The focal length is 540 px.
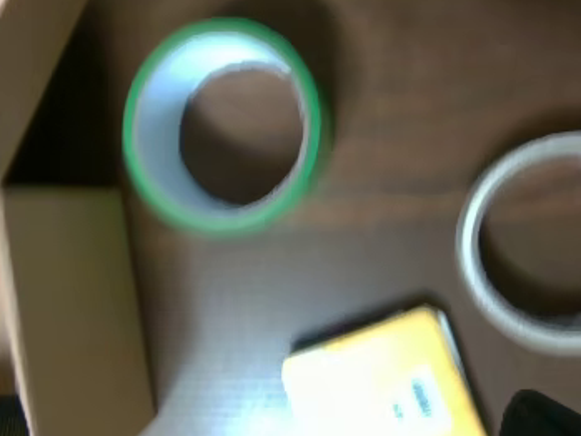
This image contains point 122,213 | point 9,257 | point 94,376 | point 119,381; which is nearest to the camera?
point 9,257

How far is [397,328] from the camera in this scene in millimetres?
259

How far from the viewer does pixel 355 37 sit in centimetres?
26.7

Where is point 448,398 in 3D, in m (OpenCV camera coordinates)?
(0.074, 0.085, 0.255)

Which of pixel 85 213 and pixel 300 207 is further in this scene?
pixel 300 207

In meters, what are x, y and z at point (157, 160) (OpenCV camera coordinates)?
(-0.064, -0.027, 0.256)

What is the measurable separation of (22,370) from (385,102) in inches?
7.88

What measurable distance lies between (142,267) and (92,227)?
0.146 feet

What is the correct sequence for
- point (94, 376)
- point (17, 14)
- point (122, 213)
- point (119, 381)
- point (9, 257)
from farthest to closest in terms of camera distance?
point (122, 213) → point (119, 381) → point (94, 376) → point (17, 14) → point (9, 257)

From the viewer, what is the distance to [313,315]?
0.280 metres

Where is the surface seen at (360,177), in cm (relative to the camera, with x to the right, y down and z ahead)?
(3.4, -2.0, 27.1)

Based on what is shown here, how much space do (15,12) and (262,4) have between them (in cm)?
11.5

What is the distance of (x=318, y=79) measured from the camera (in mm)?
272

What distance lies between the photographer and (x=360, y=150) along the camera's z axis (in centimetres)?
27.0

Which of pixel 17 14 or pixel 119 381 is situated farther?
pixel 119 381

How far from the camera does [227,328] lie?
0.289 meters

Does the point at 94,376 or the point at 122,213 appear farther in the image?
the point at 122,213

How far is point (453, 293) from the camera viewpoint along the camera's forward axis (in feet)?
0.875

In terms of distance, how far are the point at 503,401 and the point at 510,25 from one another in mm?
178

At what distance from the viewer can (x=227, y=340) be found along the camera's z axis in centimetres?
29.0

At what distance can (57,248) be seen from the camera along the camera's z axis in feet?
0.762

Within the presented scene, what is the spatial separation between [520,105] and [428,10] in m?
0.061

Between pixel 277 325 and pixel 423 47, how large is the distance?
6.13 inches
